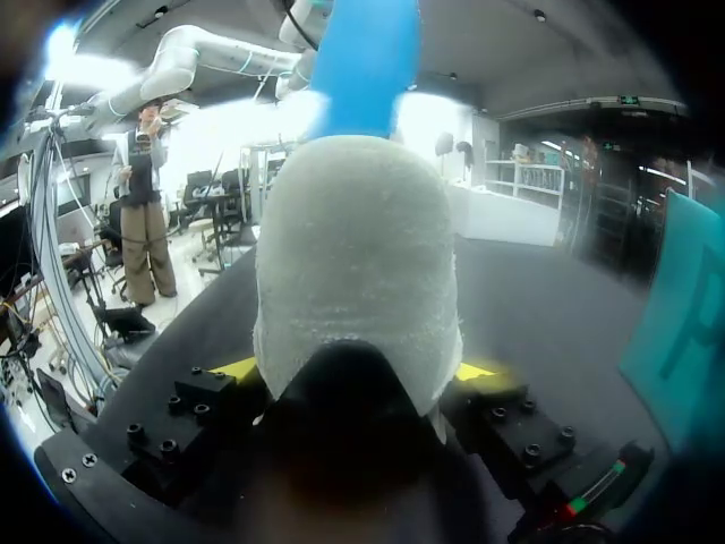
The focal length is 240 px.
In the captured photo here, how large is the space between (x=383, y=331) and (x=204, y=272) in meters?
2.479

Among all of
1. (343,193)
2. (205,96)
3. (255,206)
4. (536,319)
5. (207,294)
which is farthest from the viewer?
(205,96)

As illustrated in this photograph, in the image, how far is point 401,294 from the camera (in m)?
0.068

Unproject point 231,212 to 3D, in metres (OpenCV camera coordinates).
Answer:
(-1.353, -0.682, 2.322)

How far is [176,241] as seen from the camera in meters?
3.300

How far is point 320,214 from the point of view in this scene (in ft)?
0.210

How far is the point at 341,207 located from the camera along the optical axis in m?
0.064

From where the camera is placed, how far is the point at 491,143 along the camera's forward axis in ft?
13.101

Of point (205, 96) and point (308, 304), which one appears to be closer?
point (308, 304)

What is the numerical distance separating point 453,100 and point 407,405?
18.294ft

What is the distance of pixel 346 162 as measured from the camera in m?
0.062

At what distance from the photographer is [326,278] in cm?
6.6

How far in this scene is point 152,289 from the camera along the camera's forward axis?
1484mm

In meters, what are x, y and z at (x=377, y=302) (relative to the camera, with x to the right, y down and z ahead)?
(0.006, 0.008, 0.067)

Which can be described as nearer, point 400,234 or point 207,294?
point 400,234

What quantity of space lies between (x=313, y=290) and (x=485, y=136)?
18.612ft

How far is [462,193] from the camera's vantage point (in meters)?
0.451

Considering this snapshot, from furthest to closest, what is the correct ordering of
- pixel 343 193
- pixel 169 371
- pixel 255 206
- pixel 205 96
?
pixel 205 96 > pixel 255 206 > pixel 169 371 > pixel 343 193

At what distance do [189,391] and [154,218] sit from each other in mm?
1995

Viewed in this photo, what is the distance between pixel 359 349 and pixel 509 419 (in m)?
0.054

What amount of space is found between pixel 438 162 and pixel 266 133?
374.5 centimetres

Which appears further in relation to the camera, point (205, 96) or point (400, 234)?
point (205, 96)

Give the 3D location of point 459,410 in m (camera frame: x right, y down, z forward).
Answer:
(0.039, 0.050, 0.072)
